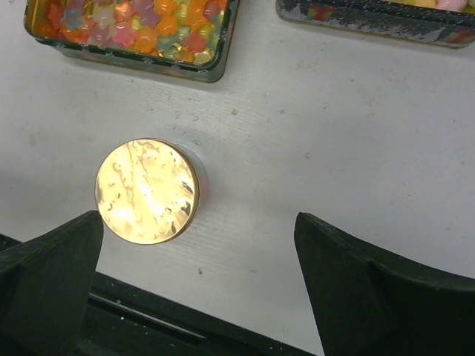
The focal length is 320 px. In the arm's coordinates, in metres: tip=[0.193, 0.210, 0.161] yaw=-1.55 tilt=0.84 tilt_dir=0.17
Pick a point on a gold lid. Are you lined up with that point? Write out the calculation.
Gold lid: pixel (146, 185)
Spot straight below the gripper: (226, 189)
Error right in the picture ≈ -0.056 m
Error up in the picture ≈ 0.007 m
Picture right, in the arm's axes = (cos(yaw), sin(yaw)) = (cos(-1.55), sin(-1.55)) = (0.021, -1.000)
Picture up, in the arm's axes = (-sin(yaw), cos(yaw)) = (1.000, 0.021)
Move = error right · picture right + error up · picture up = -0.056 · (0.021, -1.000) + 0.007 · (1.000, 0.021) = (0.006, 0.056) m
Target = tip + move = (0.193, 0.210) + (0.006, 0.056) = (0.199, 0.266) m
Distance to move = √(0.006² + 0.056²) = 0.056 m
Lined up (within 0.02 m)? 0.056 ≥ 0.02, so no
